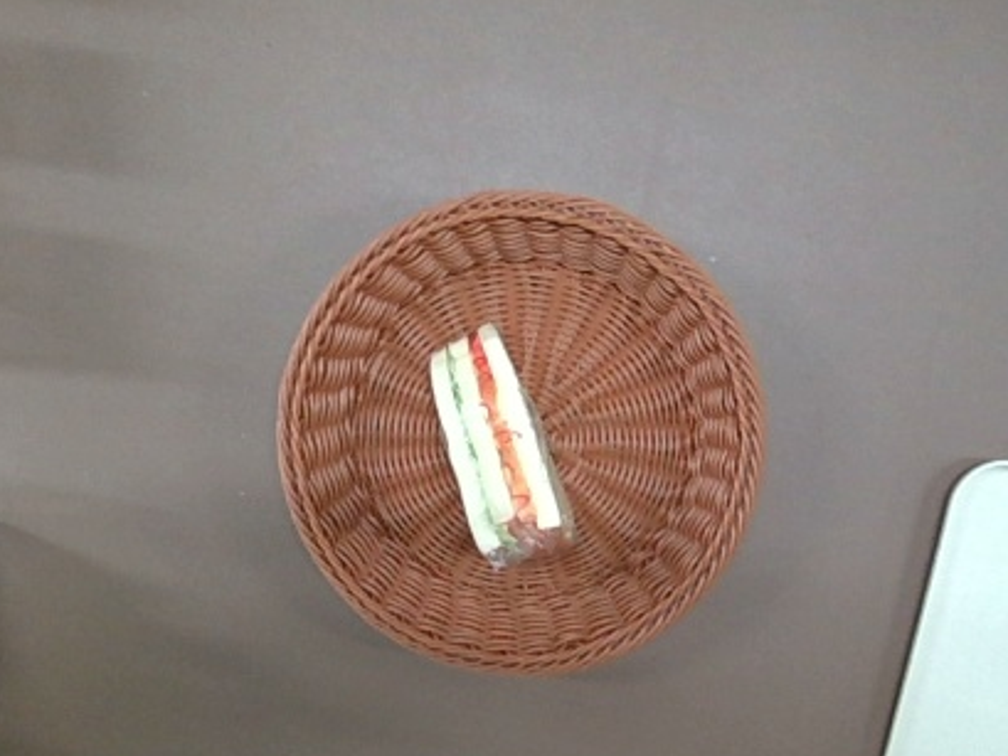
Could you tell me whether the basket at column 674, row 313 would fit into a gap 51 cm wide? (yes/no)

yes

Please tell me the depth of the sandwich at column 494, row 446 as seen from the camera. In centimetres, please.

53.6 cm

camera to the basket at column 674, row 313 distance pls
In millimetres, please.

579 mm

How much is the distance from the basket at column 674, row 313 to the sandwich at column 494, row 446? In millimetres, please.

142 mm

